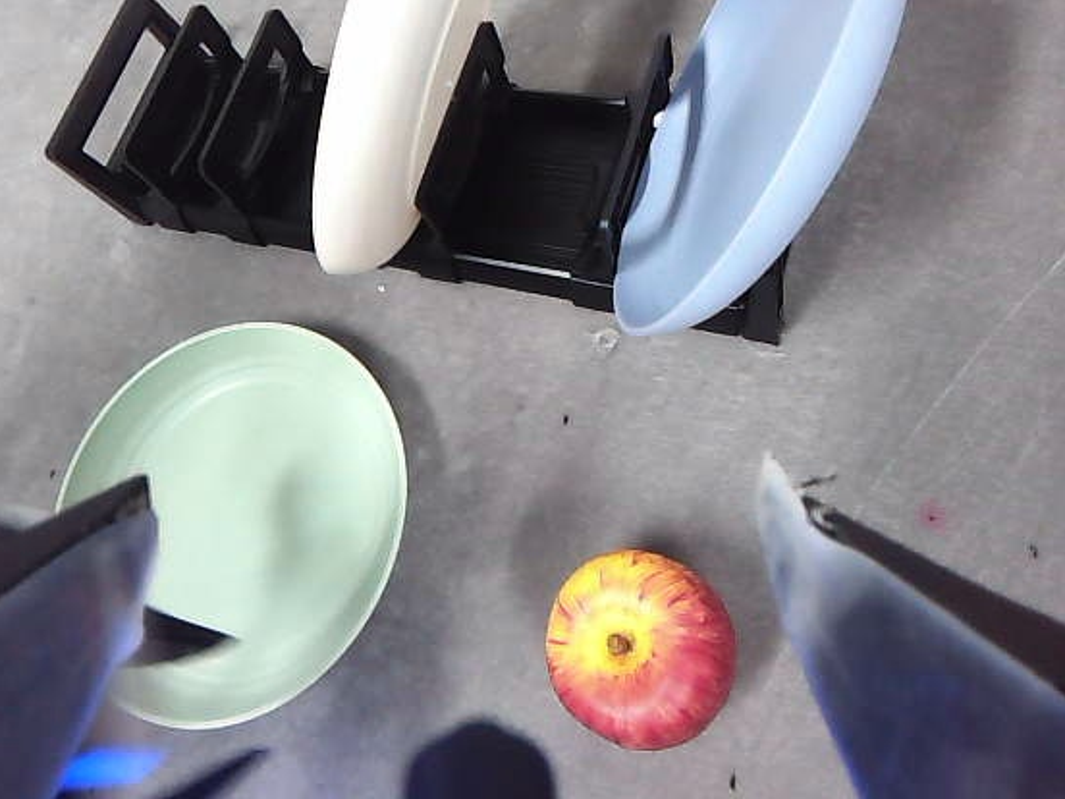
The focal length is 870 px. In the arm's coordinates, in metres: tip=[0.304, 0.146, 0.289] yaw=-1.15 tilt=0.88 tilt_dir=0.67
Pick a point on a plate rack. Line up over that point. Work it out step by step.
Plate rack: pixel (529, 180)
Spot straight below the gripper: (629, 664)
Gap right in the image ≈ -0.039 m
Gap up in the image ≈ 0.250 m
Image right, in the arm's axes = (cos(yaw), sin(yaw)) = (cos(-1.15), sin(-1.15)) = (0.408, -0.913)
Image up, in the arm's axes = (-sin(yaw), cos(yaw)) = (0.913, 0.408)
Move = gap right × image right + gap up × image up = -0.039 × (0.408, -0.913) + 0.250 × (0.913, 0.408) = (0.212, 0.138) m
Goal = tip + move = (0.304, 0.146) + (0.212, 0.138) = (0.516, 0.284) m
Length of the move = √(0.212² + 0.138²) = 0.253 m
Lined up before the move (within 0.02 m)? 0.253 ≥ 0.02, so no
